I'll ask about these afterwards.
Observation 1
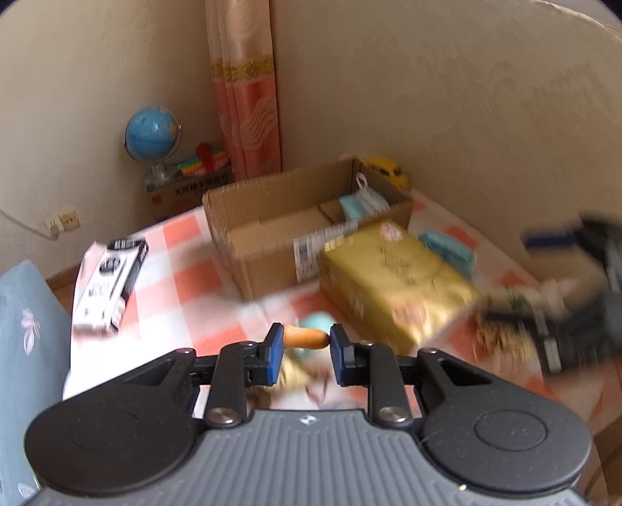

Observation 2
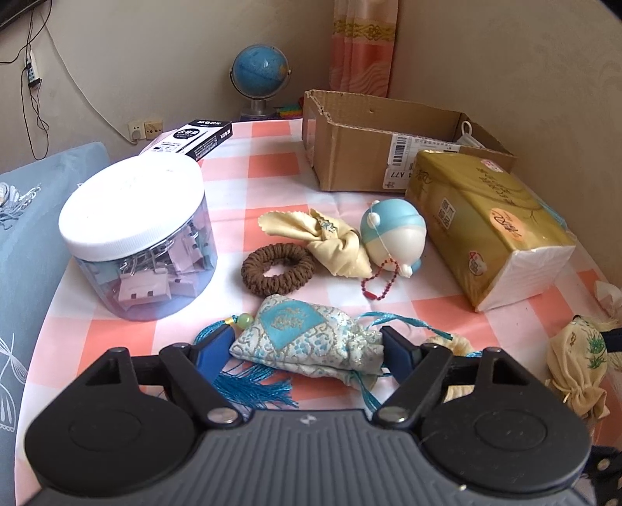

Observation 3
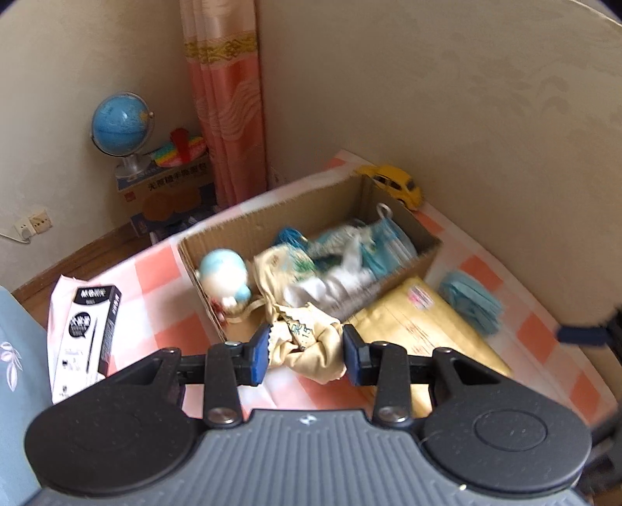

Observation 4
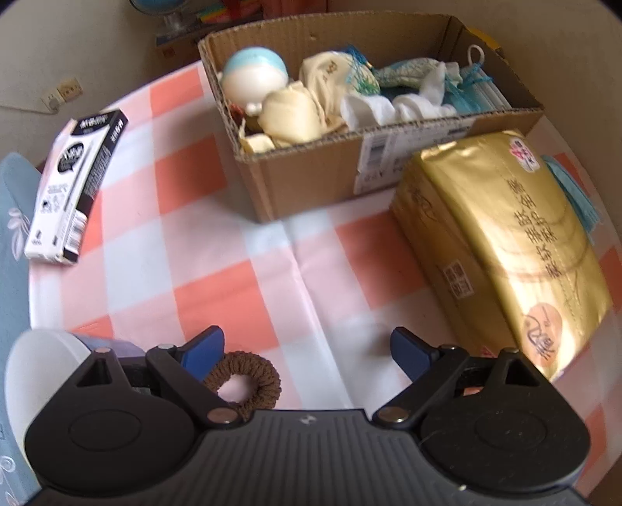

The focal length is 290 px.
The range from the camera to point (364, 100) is 15.4 cm.
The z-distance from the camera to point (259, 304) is 16.8 cm.
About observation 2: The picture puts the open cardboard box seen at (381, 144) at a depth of 23.4 cm.
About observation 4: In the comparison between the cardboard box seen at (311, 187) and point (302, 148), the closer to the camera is point (302, 148).
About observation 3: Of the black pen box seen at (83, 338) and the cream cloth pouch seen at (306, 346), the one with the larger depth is the black pen box.
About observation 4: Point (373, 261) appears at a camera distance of 17.4 cm.
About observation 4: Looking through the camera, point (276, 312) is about 16.6 cm away.
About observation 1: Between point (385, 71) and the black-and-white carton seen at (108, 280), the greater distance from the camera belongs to point (385, 71).
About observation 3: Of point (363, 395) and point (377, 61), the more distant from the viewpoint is point (377, 61).
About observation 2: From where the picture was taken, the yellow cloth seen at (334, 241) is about 18.6 cm away.
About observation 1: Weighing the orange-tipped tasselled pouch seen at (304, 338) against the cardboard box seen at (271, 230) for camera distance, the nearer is the orange-tipped tasselled pouch.
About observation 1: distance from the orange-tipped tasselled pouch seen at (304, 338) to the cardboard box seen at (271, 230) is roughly 25.9 cm
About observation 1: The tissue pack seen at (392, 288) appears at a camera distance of 23.6 cm.
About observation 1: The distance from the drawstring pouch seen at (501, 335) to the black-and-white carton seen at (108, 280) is 44.9 cm.
